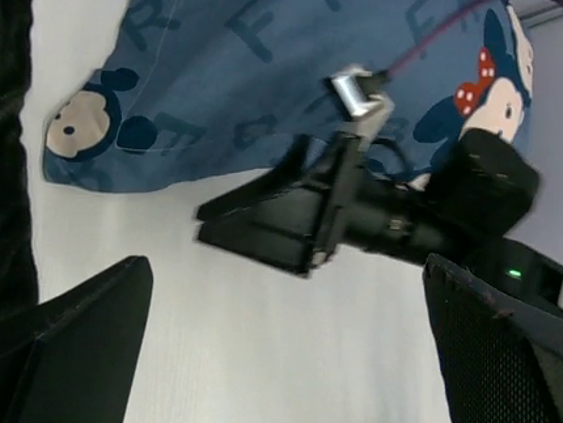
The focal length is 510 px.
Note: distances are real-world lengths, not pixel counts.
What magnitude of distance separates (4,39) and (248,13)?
0.191m

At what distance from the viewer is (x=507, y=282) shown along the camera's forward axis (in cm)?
37.3

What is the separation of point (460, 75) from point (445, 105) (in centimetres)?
3.6

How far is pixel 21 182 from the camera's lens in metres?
0.364

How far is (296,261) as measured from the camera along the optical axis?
0.354m

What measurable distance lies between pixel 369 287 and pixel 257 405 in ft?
0.803

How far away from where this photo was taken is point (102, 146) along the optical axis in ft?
1.336

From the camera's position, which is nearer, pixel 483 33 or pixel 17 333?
pixel 17 333

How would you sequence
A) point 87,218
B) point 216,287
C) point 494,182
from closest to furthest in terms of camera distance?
1. point 494,182
2. point 87,218
3. point 216,287

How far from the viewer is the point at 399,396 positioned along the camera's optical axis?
2.355 ft

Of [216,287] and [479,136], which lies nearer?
[479,136]

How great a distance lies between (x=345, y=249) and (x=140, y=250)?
300mm

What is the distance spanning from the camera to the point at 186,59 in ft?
1.397

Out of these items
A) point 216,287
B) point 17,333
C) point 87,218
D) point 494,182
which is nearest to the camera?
point 17,333

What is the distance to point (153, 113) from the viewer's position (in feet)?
1.344

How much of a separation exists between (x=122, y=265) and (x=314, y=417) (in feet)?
1.665

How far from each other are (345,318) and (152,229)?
0.295 metres

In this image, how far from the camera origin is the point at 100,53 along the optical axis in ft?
1.470

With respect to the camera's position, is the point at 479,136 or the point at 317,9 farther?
the point at 317,9

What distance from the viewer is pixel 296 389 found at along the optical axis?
1.875ft

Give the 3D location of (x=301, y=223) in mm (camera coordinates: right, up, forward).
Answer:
(14, -8, 354)

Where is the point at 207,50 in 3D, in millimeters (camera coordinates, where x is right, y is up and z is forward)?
(-62, 134, 422)

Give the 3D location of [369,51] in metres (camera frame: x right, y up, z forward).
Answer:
(0.084, 0.152, 0.485)
